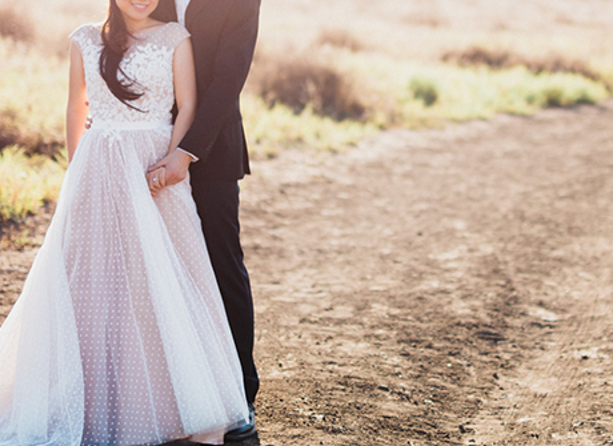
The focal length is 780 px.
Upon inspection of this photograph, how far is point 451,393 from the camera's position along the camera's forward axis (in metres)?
4.54

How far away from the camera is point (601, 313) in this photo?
5.64 meters

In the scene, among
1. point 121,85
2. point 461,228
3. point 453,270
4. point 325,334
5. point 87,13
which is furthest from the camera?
point 87,13

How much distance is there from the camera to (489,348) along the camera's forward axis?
5156 millimetres

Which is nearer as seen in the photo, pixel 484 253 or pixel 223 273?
pixel 223 273

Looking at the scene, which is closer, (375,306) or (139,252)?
(139,252)

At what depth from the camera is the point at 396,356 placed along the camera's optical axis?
5012mm

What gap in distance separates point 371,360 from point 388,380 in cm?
29

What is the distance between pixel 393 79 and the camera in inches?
627

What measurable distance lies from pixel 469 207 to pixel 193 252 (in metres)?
5.39

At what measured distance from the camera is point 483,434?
406 centimetres

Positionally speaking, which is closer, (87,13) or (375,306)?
(375,306)

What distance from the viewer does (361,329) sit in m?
5.43

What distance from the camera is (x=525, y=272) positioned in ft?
21.8

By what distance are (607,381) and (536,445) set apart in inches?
36.7

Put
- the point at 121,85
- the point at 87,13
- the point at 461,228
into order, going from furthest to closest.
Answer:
the point at 87,13 → the point at 461,228 → the point at 121,85

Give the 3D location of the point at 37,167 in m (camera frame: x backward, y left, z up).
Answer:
(-8.62, 2.82, 0.62)

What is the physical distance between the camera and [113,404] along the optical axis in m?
3.88

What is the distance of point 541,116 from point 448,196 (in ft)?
22.7

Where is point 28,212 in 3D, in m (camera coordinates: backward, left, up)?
(-7.51, 2.52, 0.12)

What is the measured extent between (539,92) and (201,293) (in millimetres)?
14198

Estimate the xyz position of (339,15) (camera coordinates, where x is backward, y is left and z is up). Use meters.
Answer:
(-29.18, -1.26, 7.97)

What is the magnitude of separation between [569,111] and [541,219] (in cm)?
863
